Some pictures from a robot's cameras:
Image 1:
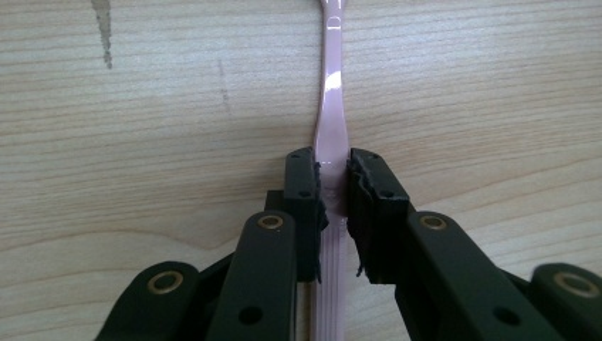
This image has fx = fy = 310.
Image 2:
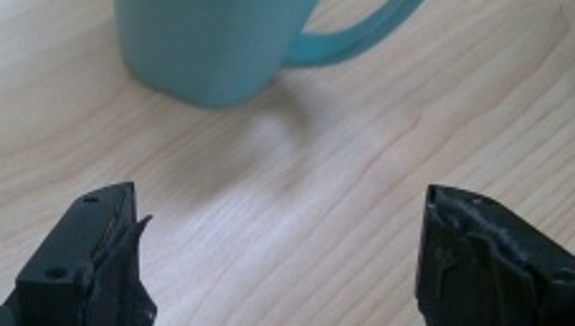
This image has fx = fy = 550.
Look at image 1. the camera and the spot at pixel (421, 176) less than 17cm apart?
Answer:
yes
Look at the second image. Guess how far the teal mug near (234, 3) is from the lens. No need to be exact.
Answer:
18cm
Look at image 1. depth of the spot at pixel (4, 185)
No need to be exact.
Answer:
10cm
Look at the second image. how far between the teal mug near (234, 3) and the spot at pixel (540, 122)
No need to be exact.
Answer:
18cm
